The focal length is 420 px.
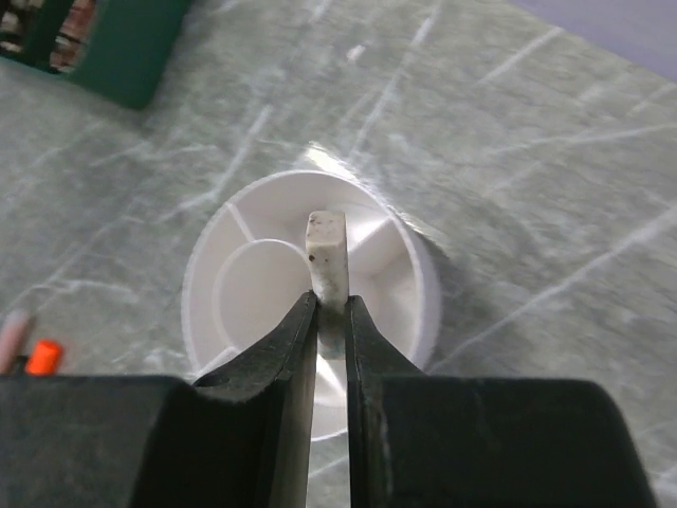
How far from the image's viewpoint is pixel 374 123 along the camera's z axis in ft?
1.086

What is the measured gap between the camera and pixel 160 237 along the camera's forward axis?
1.310 ft

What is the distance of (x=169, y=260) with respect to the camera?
39.1cm

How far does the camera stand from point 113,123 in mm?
447

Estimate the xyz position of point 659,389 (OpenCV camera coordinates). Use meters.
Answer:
(0.183, 0.081, 0.240)

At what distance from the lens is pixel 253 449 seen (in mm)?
55

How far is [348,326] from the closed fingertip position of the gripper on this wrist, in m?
0.035

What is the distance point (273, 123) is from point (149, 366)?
250mm

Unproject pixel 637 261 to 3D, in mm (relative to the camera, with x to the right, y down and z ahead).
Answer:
(178, 6, 253)

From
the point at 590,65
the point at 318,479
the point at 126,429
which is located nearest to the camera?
the point at 126,429

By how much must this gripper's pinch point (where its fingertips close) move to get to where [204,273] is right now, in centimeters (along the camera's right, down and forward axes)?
(-8.7, -0.4, 12.2)

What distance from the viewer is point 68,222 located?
45.3cm

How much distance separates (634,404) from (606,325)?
0.156 feet

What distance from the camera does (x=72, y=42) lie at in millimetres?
389

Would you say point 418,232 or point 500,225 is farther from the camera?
point 418,232

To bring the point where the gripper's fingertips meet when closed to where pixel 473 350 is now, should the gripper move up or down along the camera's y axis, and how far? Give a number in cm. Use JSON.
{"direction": "down", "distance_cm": 4.9}

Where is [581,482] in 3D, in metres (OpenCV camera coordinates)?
(0.016, 0.016, 0.029)

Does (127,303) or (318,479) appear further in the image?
(127,303)

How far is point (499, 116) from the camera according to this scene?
29.5 cm

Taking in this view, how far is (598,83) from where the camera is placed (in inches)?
10.78

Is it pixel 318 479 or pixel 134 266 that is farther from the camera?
pixel 134 266

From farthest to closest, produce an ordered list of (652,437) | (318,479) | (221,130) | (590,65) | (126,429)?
(221,130), (318,479), (590,65), (652,437), (126,429)

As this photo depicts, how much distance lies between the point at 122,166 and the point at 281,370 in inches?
16.97

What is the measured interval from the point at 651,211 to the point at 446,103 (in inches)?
6.01

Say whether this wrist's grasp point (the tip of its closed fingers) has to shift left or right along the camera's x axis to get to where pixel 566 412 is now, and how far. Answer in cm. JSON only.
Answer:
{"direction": "right", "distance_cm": 2.2}

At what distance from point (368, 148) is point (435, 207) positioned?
2.89 inches

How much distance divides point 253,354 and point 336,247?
1.73 inches
